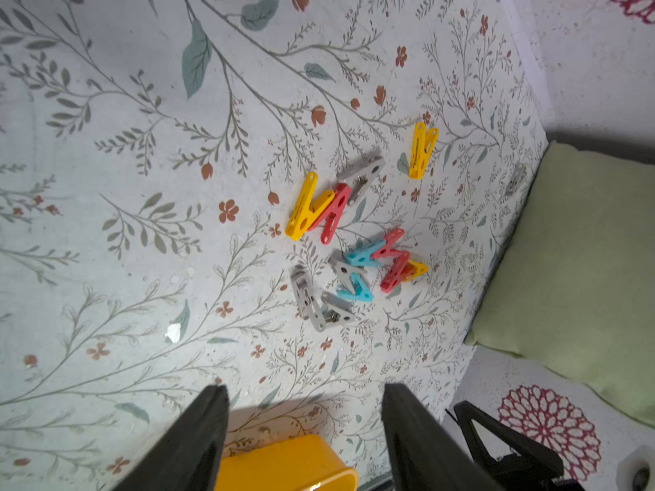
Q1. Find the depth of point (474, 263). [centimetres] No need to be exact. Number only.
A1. 53

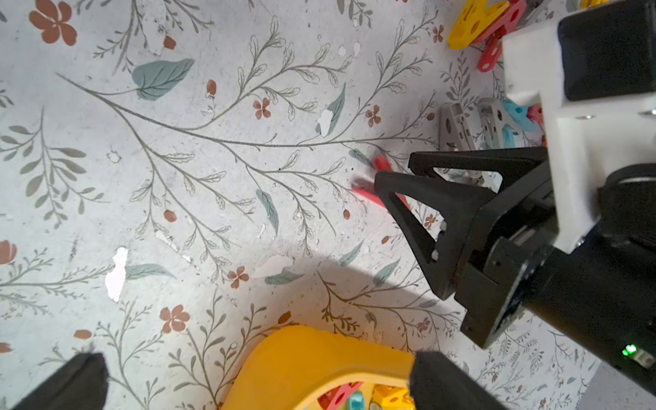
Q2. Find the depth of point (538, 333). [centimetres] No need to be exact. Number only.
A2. 51

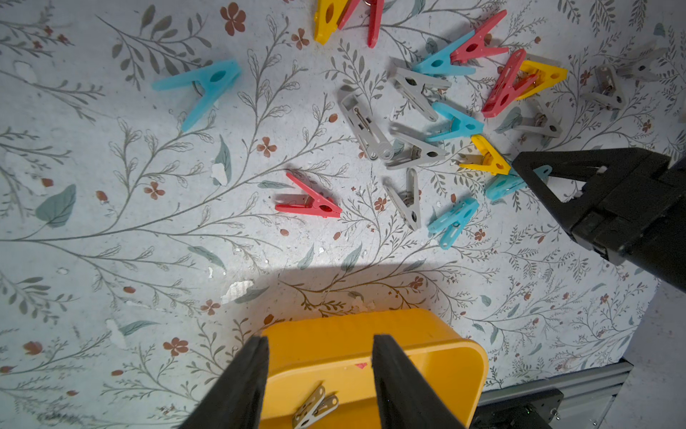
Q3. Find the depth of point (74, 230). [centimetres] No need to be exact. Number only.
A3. 17

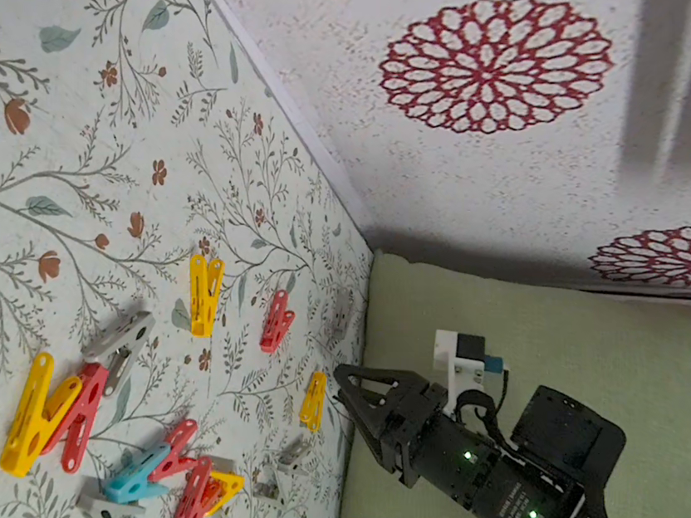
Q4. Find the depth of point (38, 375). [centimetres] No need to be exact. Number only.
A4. 25

